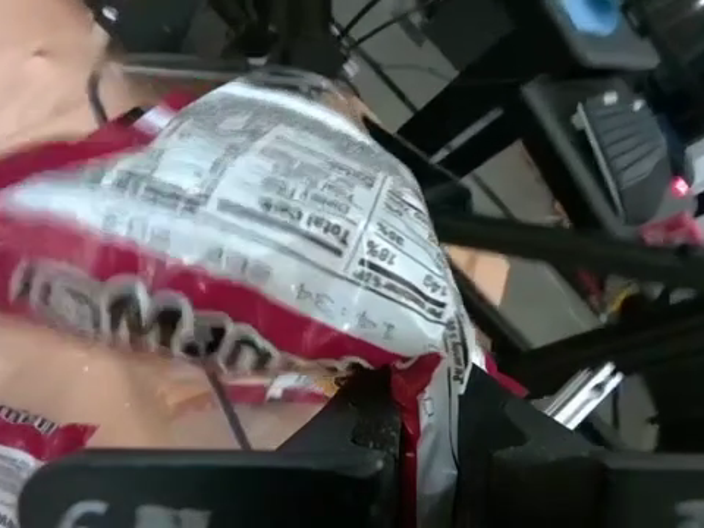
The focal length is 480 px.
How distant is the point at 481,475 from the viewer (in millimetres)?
61

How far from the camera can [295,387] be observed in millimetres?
280

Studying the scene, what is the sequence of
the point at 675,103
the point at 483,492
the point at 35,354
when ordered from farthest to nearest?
the point at 675,103 > the point at 35,354 > the point at 483,492

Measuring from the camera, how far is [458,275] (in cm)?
43.7

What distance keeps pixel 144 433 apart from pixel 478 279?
359 millimetres

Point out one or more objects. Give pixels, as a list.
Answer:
- held packet (241, 233)

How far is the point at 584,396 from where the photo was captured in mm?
360

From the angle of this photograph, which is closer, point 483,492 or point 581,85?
point 483,492

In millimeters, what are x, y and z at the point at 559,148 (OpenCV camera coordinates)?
(286, -159, 647)

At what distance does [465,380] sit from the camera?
0.259 feet

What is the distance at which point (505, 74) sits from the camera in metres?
0.679

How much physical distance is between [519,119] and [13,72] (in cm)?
60.4

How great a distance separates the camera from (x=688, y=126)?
277.1cm

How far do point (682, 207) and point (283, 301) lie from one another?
103.1 centimetres

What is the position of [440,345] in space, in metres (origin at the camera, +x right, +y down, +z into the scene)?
(0.016, 0.015, 0.087)

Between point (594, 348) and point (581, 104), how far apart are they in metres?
0.440

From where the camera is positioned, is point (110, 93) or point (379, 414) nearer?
point (379, 414)

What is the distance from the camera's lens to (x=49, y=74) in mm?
293
